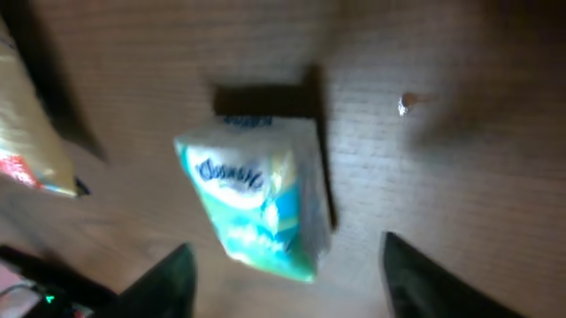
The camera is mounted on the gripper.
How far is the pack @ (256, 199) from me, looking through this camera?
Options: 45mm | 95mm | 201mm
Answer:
95mm
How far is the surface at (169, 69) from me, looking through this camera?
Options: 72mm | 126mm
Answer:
126mm
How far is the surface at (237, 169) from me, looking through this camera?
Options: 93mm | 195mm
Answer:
93mm
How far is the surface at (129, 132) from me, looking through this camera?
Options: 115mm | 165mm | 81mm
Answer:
165mm
